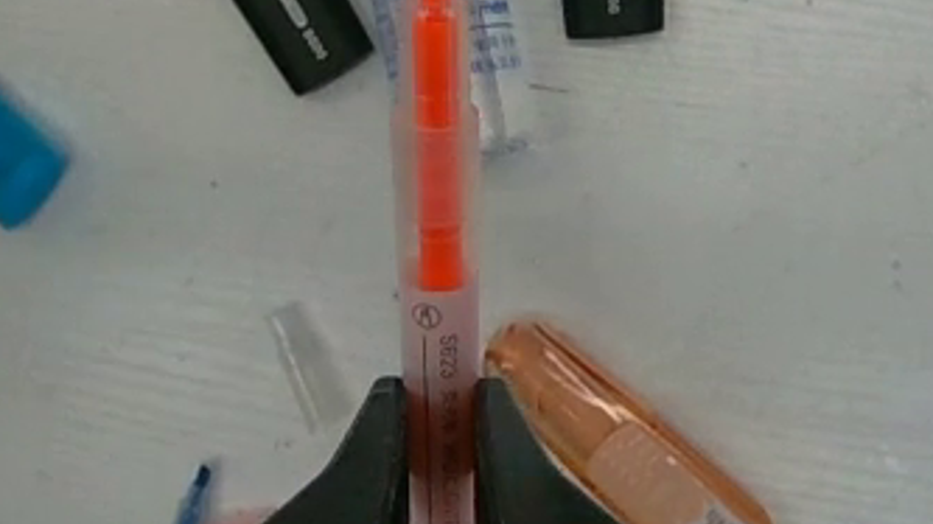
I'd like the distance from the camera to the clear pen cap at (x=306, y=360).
29.4 cm.
